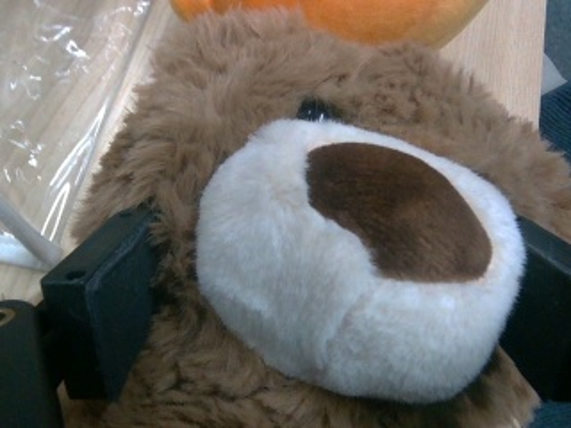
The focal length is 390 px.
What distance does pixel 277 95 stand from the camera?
95 mm

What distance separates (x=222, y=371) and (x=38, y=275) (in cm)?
12.2

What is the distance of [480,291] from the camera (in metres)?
0.069

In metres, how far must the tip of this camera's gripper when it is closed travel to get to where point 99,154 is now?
0.122

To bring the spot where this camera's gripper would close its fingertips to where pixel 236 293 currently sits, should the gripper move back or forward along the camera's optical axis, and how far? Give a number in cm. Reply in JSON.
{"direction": "back", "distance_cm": 3.8}

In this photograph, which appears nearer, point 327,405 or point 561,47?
point 327,405

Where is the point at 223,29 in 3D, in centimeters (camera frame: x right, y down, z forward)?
(-1.7, -5.2, 10.8)

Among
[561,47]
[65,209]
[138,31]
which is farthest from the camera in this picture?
[561,47]

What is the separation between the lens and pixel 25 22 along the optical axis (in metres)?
0.203

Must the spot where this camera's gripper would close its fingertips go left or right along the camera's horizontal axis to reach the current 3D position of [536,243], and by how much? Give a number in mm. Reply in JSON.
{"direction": "right", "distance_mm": 42}

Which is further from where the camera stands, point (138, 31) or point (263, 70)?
point (138, 31)

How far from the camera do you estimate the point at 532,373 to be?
0.074m

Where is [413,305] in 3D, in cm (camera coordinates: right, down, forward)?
(2.2, 1.6, 6.6)

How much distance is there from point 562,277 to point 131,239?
80mm

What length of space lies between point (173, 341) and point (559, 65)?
1382 mm

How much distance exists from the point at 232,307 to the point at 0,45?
21.0 centimetres

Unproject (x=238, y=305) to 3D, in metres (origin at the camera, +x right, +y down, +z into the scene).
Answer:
(-0.009, 0.018, 0.076)

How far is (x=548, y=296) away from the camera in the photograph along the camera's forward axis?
0.235 ft

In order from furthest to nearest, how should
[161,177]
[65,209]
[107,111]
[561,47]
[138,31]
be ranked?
[561,47]
[138,31]
[107,111]
[65,209]
[161,177]

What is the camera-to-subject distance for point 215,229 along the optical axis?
0.079 m

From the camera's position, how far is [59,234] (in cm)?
16.5

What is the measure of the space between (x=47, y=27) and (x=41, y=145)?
2.88 inches

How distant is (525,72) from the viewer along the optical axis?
0.242 m

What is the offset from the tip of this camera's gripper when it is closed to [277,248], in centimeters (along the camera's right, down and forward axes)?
(-0.9, -0.1, -4.1)

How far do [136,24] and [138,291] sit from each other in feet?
0.621

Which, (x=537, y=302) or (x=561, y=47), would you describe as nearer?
(x=537, y=302)

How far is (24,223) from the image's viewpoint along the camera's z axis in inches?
6.50
